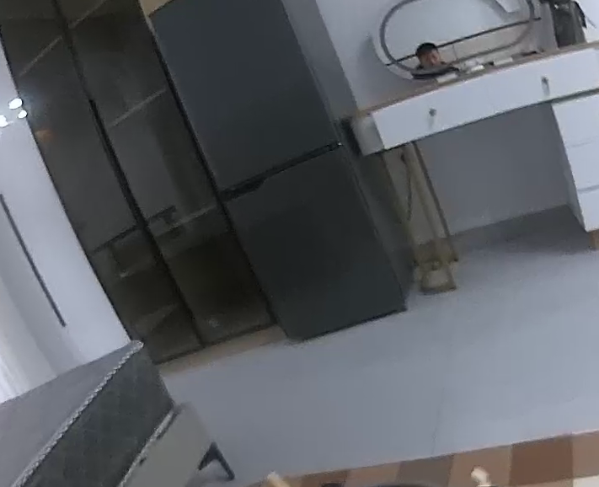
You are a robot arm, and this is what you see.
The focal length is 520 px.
In three-dimensional space, how far apart are the spot at pixel (399, 226) and the spot at pixel (13, 111)?
191 centimeters.
I need the actual distance from the spot at pixel (107, 109) to the spot at pixel (427, 355), not the on-screen one.
161 centimeters.
Estimate the distance between the camera and the spot at pixel (13, 111).
220 centimeters.
Give the depth of the spot at pixel (427, 355) relative to the camera.
145 centimeters.
